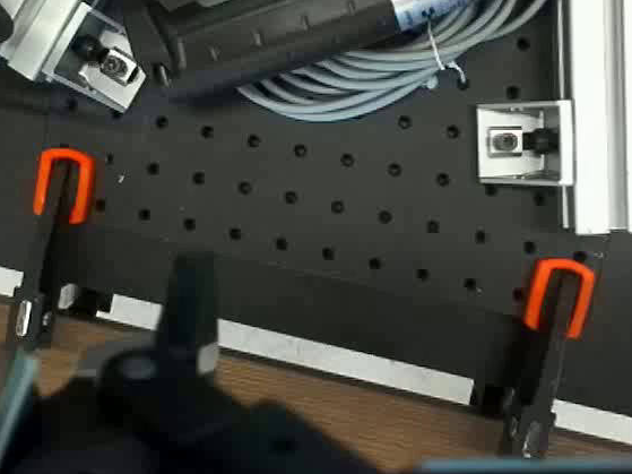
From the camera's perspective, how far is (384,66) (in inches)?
16.51

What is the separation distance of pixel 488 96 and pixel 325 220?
10.8 centimetres

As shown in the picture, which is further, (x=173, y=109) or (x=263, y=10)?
(x=173, y=109)

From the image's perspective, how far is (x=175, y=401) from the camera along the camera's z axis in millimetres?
106

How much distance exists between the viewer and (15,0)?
15.75 inches

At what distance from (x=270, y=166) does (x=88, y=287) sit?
4.90 inches

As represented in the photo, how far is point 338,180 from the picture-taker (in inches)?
17.49

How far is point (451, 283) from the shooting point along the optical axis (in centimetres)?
44.5

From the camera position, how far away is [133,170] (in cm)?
45.4

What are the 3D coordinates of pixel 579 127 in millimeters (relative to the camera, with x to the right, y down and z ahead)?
(129, -54, 405)

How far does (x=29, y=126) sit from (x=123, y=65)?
0.067 metres

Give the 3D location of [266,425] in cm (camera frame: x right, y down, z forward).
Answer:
(-0.6, 2.2, 9.7)

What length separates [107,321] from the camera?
47.3cm

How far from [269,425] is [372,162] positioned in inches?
13.85

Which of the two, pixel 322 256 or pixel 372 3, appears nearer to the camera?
pixel 372 3

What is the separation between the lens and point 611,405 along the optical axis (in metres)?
0.450

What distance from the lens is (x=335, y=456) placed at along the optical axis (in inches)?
3.57

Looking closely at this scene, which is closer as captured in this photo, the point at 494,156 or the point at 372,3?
the point at 372,3

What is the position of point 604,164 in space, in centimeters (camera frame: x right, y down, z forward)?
(14.1, -3.6, 40.7)

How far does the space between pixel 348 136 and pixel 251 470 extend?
1.185 feet

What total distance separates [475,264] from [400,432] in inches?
3.93
